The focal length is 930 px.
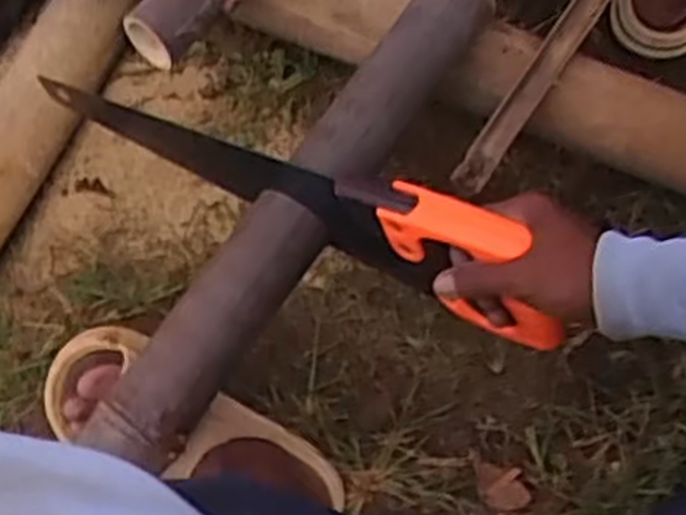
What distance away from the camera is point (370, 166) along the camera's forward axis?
744mm

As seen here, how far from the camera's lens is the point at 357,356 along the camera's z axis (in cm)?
84.6

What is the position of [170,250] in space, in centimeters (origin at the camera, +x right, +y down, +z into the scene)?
(-16.8, -0.6, 90.0)

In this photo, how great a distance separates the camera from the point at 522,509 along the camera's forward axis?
780mm

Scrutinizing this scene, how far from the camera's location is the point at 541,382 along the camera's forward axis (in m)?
0.83

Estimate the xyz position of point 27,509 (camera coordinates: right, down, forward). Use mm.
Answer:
(-107, 85, 311)

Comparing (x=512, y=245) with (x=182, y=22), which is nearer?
(x=512, y=245)

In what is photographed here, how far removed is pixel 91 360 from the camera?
2.391ft

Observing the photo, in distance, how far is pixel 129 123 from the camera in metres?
0.80

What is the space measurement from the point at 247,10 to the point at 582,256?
1.387 ft

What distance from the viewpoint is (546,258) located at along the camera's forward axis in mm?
558

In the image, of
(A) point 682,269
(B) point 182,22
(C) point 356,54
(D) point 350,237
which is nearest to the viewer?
(A) point 682,269

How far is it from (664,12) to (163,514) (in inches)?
29.14

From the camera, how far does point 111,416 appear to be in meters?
0.65

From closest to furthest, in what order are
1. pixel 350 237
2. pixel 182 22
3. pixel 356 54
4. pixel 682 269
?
pixel 682 269 → pixel 350 237 → pixel 182 22 → pixel 356 54

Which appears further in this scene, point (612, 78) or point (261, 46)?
point (261, 46)

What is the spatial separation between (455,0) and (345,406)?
35.8 cm

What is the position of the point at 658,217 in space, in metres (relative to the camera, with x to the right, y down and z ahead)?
(0.291, -0.037, 0.867)

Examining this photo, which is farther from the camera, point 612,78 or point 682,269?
point 612,78

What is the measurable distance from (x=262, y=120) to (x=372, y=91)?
9.61 inches

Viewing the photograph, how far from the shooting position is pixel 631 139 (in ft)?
2.66

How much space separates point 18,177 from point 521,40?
0.49m

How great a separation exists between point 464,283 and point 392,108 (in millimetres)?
211
